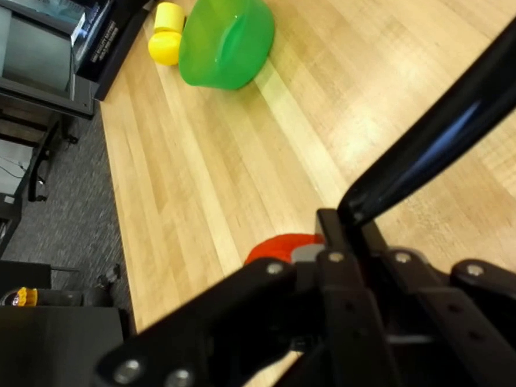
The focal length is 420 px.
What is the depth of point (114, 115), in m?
0.722
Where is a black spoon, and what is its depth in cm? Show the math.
Location: (454, 124)
Edges: (461, 76), (504, 118)
Size in pixels = √((504 − 461)² + (118 − 76)²) = 60 px
Actual size ≈ 1.4 cm
Depth = focal length × actual size ÷ size in pixels = 420 × 1.4 ÷ 60 = 9.8 cm
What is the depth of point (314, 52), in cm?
38.3
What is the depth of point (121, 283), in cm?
278.3
